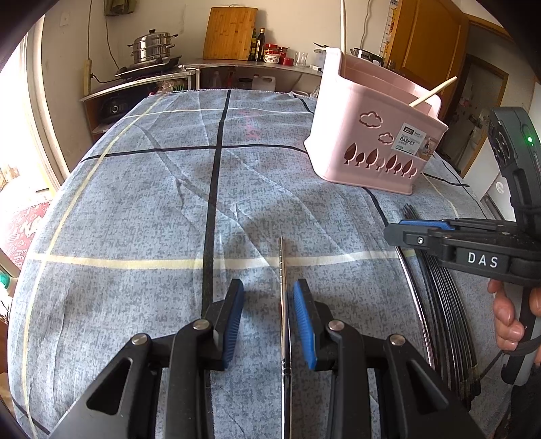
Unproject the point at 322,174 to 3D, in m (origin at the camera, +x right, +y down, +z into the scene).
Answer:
(0.060, -0.063, 0.215)

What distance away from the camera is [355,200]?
0.193 metres

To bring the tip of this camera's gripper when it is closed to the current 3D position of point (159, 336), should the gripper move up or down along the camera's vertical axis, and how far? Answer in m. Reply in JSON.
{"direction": "down", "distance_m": 0.025}

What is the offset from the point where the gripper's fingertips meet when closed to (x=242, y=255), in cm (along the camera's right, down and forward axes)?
(-1.6, -1.9, 0.8)

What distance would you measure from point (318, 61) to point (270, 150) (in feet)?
4.503

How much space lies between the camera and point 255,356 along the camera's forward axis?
0.099m

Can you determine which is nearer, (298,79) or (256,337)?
(256,337)

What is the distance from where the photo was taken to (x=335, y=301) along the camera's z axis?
126mm

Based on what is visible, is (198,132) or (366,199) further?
(198,132)

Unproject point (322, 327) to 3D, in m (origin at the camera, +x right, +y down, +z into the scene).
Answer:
(0.023, 0.040, 0.078)

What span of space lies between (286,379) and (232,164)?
7.58 inches

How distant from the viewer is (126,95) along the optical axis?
0.834 meters

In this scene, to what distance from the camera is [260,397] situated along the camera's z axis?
84 millimetres

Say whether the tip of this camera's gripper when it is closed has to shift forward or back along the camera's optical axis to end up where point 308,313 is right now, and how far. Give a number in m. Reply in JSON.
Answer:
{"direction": "back", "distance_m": 0.042}

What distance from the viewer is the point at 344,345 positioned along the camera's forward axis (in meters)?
0.065

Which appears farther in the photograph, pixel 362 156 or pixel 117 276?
pixel 362 156

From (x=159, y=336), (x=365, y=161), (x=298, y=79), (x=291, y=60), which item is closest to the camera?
(x=159, y=336)

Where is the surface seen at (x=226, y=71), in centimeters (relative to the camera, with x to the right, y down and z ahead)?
(-26.4, -104.7, 103.9)

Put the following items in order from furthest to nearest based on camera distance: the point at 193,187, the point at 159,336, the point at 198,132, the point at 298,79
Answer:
the point at 298,79 → the point at 198,132 → the point at 193,187 → the point at 159,336

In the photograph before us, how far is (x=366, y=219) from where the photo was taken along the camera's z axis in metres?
0.179

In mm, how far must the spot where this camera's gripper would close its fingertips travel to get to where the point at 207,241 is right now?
51

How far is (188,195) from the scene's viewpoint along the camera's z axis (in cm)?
16.8

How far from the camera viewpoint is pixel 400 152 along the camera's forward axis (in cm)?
18.3

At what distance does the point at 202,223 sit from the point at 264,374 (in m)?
0.111

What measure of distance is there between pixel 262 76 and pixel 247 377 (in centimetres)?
150.7

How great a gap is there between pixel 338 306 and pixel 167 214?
0.144 m

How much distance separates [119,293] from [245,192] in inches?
5.12
